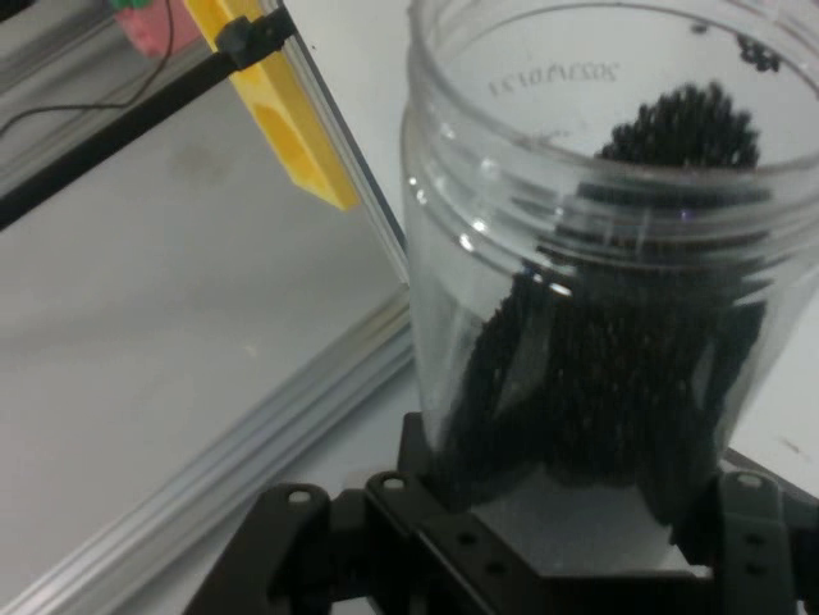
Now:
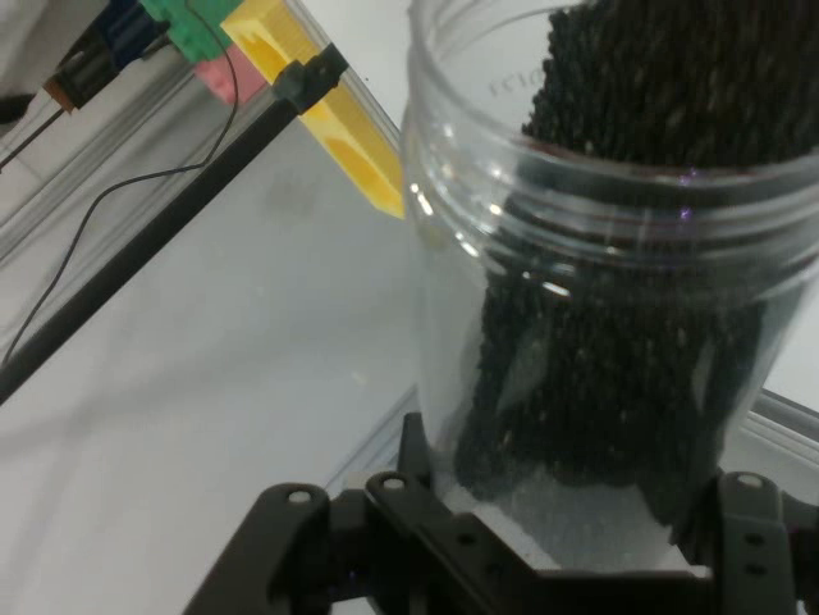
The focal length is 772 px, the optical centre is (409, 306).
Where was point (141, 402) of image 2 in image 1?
[11, 348]
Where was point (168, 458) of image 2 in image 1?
[34, 408]
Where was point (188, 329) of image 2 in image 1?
[73, 280]
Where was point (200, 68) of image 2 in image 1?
[122, 15]
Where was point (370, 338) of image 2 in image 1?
[267, 314]
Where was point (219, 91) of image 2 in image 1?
[139, 42]
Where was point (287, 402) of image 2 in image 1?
[171, 367]
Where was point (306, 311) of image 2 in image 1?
[204, 278]
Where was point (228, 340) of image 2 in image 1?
[116, 296]
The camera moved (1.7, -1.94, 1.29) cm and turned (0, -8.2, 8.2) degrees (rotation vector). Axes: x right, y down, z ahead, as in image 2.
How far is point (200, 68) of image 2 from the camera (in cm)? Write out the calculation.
In image 1: (122, 15)
Lens distortion: small
With the camera's turn undone = (122, 15) rotated by (0, 8.2, -8.2) degrees = (206, 62)
Parallax in x = 206 − 200 = 6 px, too small to triangulate
Depth by eye ≈ 210.1 cm
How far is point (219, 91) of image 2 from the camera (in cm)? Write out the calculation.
In image 1: (139, 42)
Lens distortion: small
With the camera's turn undone = (139, 42) rotated by (0, 8.2, -8.2) degrees = (225, 85)
Parallax in x = 225 − 219 = 6 px, too small to triangulate
Depth by eye ≈ 211.8 cm
